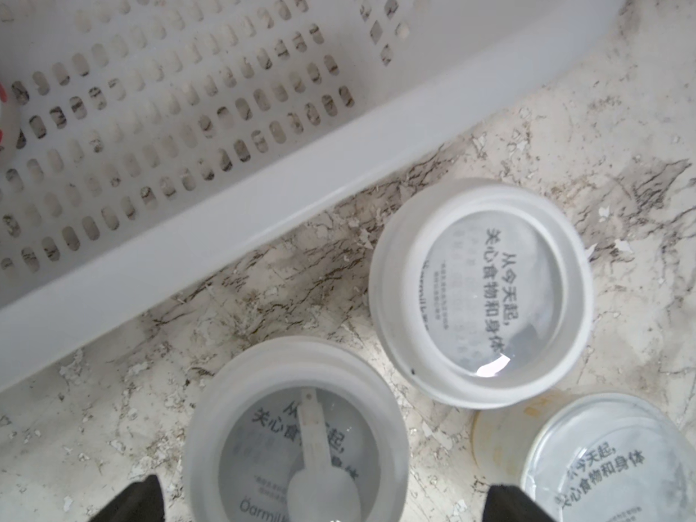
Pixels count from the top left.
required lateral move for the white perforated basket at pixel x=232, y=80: Left
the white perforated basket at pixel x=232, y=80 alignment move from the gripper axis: 4.3 centimetres left, then 8.9 centimetres up
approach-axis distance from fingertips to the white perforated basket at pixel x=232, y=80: 14.4 centimetres
